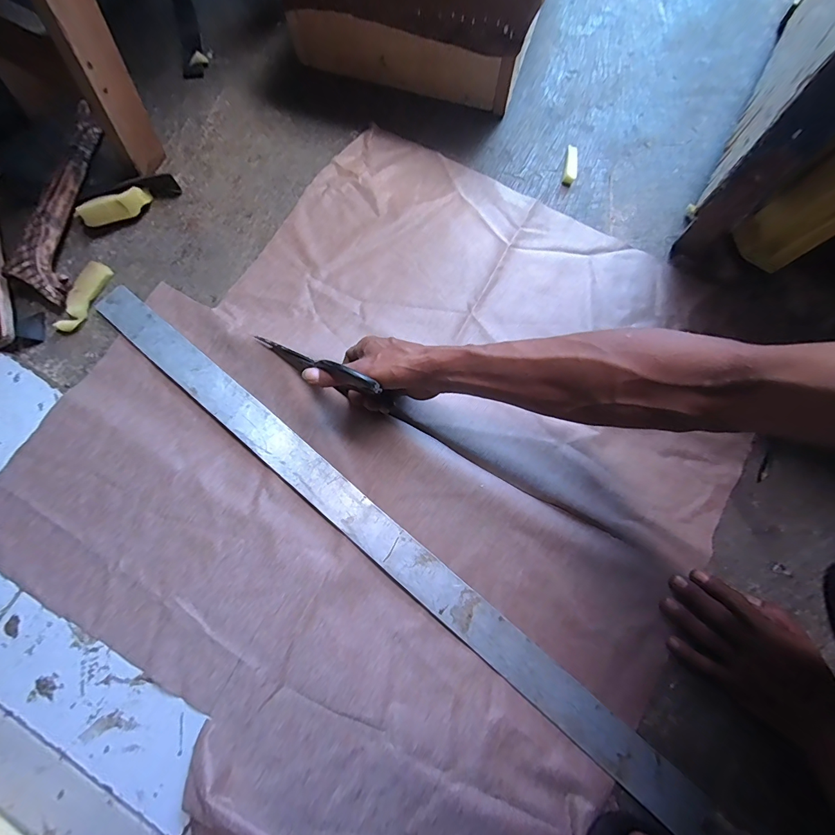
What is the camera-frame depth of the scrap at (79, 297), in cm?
53.7
